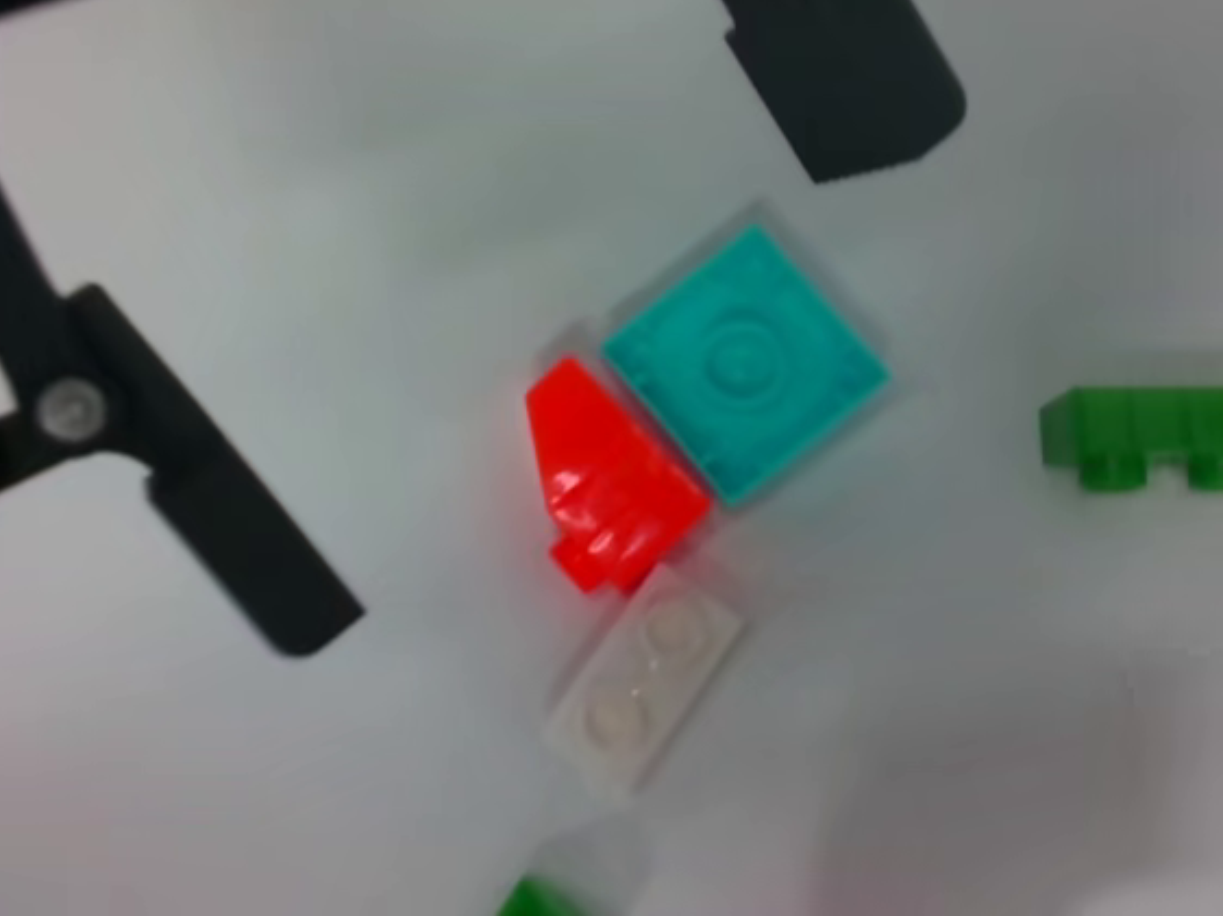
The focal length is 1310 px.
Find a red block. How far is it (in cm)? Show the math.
Location: (612, 488)
Opposite edges: (529, 420), (663, 560)
Size in the image = √((663 - 529)² + (560 - 420)²) = 194 px
Real size ≈ 2.9 cm
Distance = focal length × real size / size in the image = 1310 × 2.9 / 194 = 19.6 cm
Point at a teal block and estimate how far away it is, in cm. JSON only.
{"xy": [745, 362], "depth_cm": 20.4}
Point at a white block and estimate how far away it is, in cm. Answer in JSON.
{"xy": [647, 679], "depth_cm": 19.6}
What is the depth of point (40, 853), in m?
0.21
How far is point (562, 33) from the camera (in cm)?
22.6
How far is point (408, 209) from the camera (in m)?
0.22
